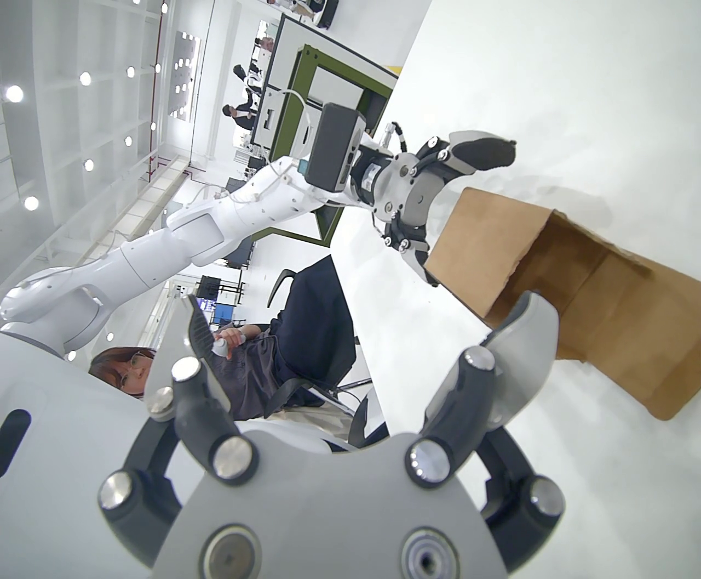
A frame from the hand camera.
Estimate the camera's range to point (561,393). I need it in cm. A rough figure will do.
Estimated at 19 cm.
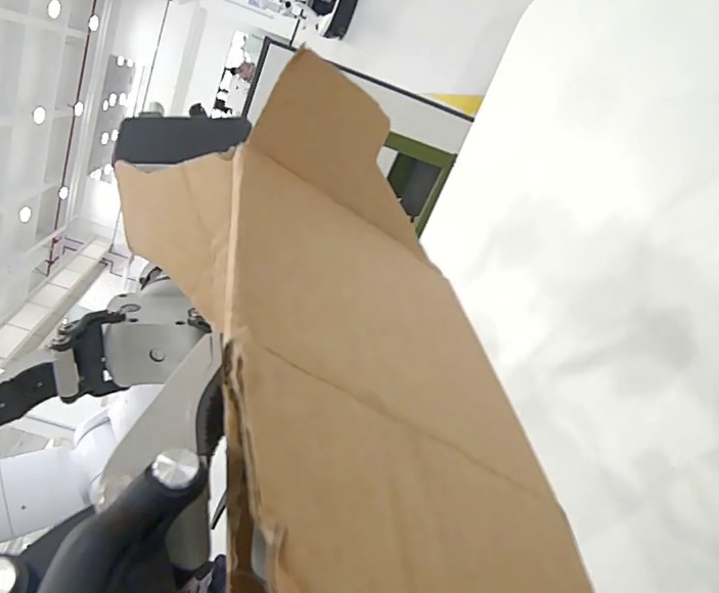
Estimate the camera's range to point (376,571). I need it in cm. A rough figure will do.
Estimated at 7 cm.
